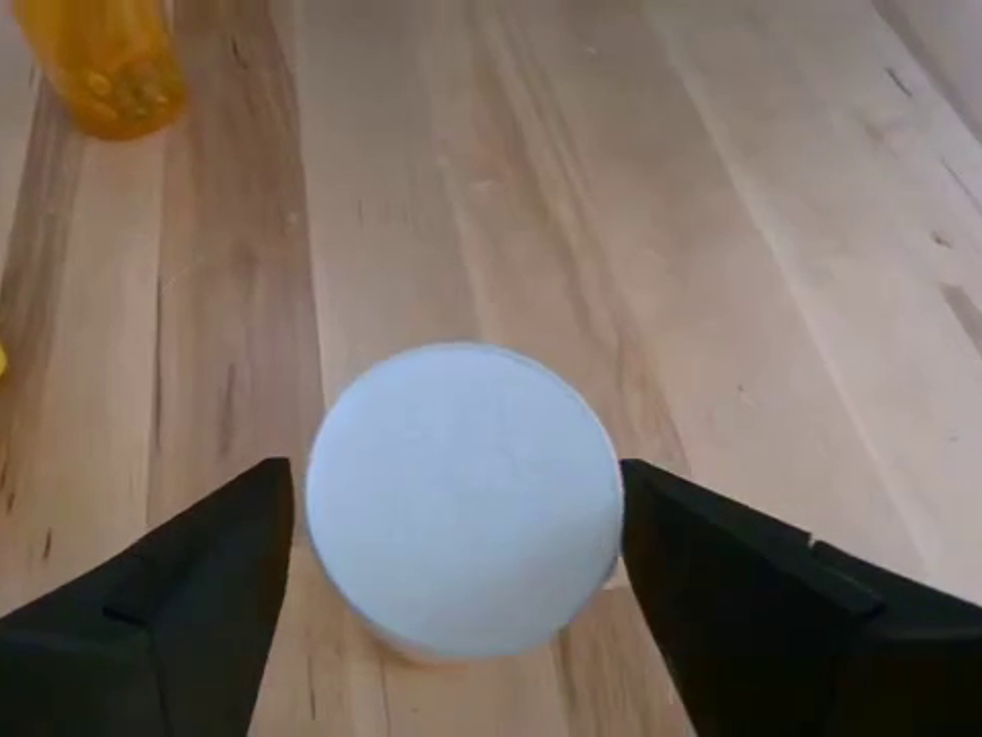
* **front-most of the white cap at (x=467, y=502), the bottle at (x=99, y=39):** The white cap
* **the white cap at (x=467, y=502) width (real):** 44 mm
* **the bottle at (x=99, y=39)–the white cap at (x=467, y=502) distance:** 171 mm
